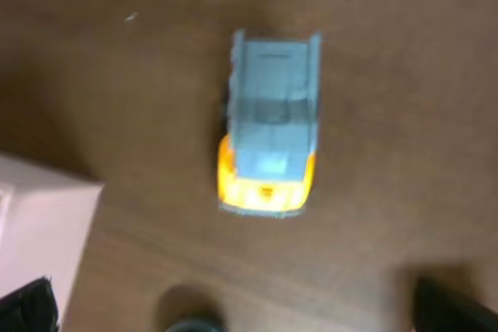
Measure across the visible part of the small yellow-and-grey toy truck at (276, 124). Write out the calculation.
Real size ≈ 4.8 cm
Endpoints: (227, 120), (318, 128)
Apparent size = √((318 - 227)² + (128 - 120)²) = 91 px
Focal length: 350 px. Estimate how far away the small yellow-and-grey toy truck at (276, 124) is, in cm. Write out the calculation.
Distance from the camera = focal length × real size / apparent size = 350 × 4.8 / 91 = 18.5 cm
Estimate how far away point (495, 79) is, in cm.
25.1
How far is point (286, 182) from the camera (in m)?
0.193
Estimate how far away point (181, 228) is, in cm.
25.8
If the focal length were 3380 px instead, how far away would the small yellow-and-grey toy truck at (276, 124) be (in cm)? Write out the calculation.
Distance from the camera = focal length × real size / apparent size = 3380 × 4.8 / 91 = 178.3 cm
